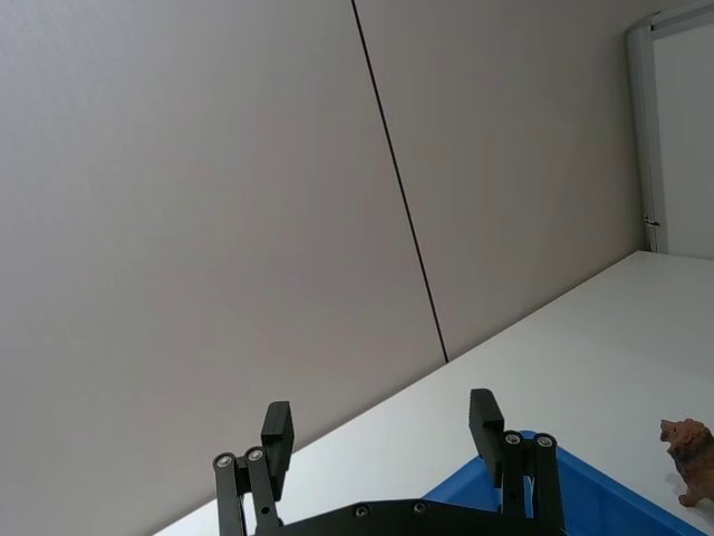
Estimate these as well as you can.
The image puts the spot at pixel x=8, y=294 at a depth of 0.39m.
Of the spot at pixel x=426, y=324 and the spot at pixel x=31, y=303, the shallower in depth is the spot at pixel x=31, y=303.
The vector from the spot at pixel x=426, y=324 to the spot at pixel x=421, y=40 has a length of 0.36m.
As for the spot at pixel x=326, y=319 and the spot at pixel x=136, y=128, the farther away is the spot at pixel x=326, y=319.
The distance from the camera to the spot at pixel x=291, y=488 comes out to 0.46m.
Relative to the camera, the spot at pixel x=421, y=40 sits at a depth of 0.52m.
